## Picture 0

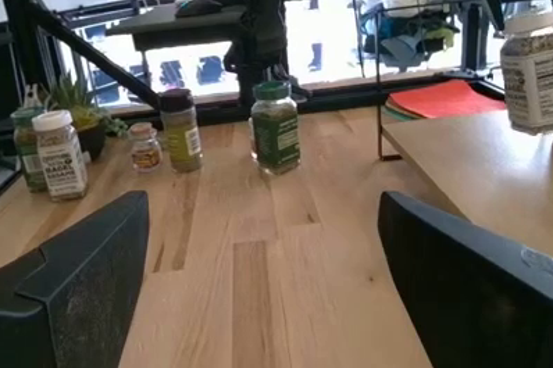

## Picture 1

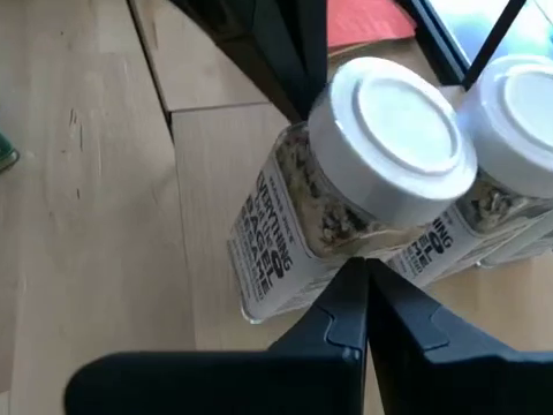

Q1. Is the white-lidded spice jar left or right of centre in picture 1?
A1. right

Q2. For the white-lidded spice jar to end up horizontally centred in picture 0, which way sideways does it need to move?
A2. right

